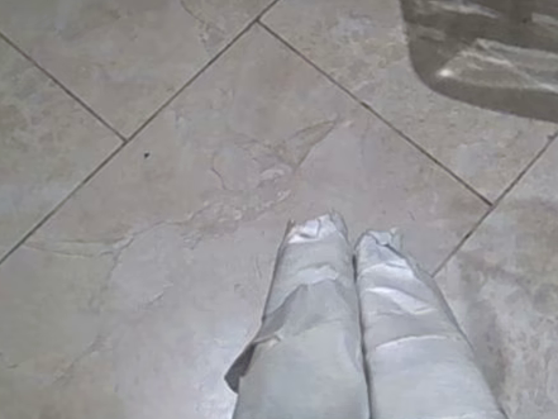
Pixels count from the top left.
The estimated depth of the surface at <509, 208> from the camera is 34.1 inches.
The actual distance between the surface at <509, 208> and the surface at <17, 191> is close to 20.3 inches.
From the lens, the surface at <366, 180> is about 34.4 inches away.
As the crow flies, the surface at <173, 125> to the surface at <61, 65> is 5.7 inches.
From where the picture was taken, the surface at <61, 65> is about 36.0 inches away.
The straight-line distance between the surface at <124, 136> and the surface at <366, 180> is 10.3 inches.
